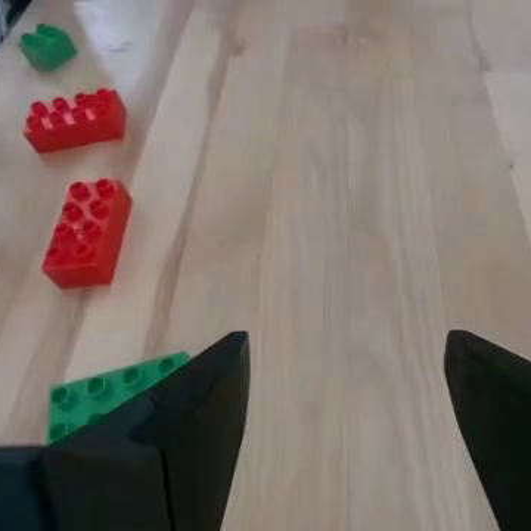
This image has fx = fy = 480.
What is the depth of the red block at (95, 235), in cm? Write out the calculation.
Actual size ≈ 3.6 cm
Edges: (56, 225), (122, 242)
Size in the image = √((122 - 56)² + (242 - 225)²) = 68 px
Depth = focal length · actual size / size in the image = 480 · 3.6 / 68 = 25.4 cm
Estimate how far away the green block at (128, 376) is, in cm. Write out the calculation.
Actual size ≈ 6.0 cm
Edges: (49, 416), (177, 352)
Size in the image = √((177 - 49)² + (416 - 352)²) = 143 px
Depth = focal length · actual size / size in the image = 480 · 6.0 / 143 = 20.1 cm
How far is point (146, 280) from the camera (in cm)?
26.1
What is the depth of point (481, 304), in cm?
22.7
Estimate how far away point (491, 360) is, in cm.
8.6
